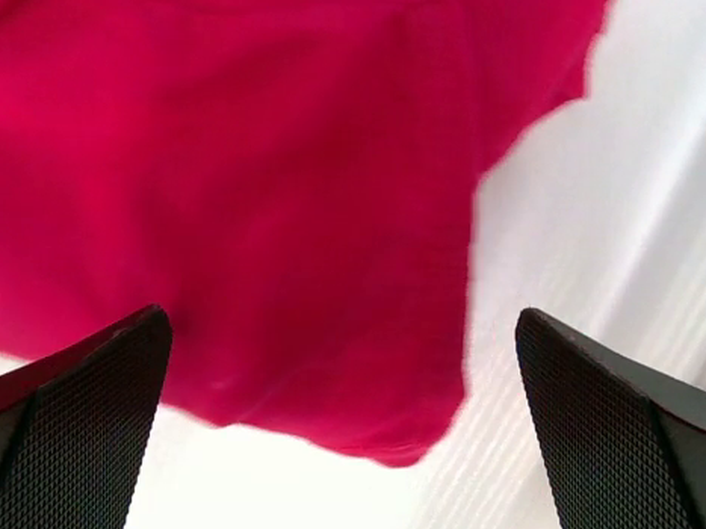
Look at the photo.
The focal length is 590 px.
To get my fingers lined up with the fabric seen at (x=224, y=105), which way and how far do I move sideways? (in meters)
From here, 0.033 meters to the left.

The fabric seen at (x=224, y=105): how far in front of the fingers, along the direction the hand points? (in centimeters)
5.7 centimeters from the fingertips.

